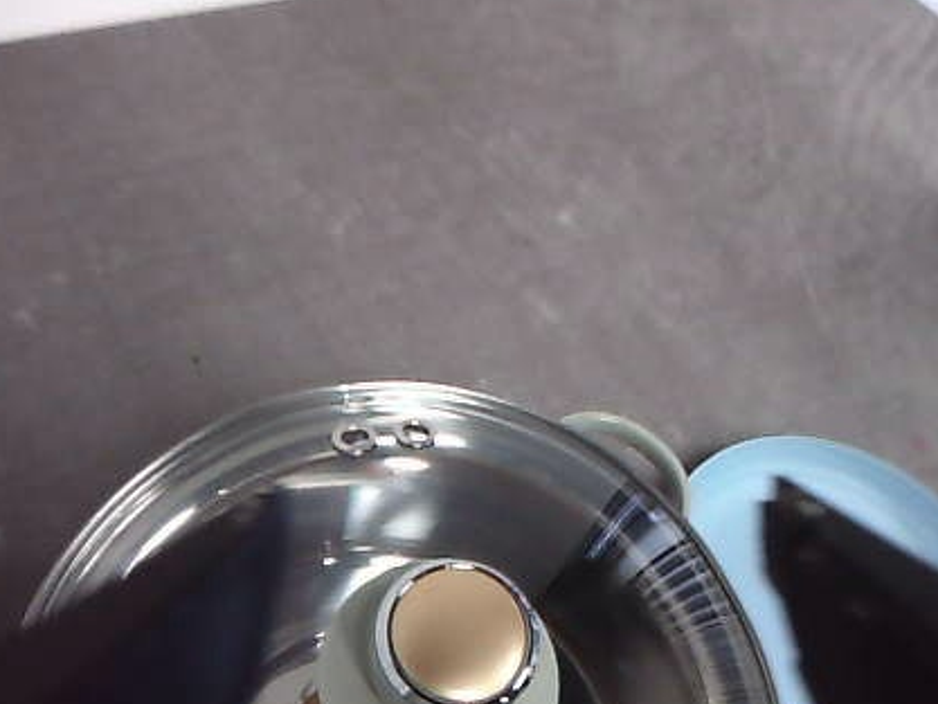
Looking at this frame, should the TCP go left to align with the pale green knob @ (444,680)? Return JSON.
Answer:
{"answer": true}
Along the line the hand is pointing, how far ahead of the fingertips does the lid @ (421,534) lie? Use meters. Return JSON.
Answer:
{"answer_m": 0.230}
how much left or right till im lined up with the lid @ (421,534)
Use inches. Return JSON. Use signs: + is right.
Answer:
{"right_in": -1.6}
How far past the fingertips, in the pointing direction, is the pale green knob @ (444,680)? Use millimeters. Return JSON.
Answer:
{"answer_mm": 103}
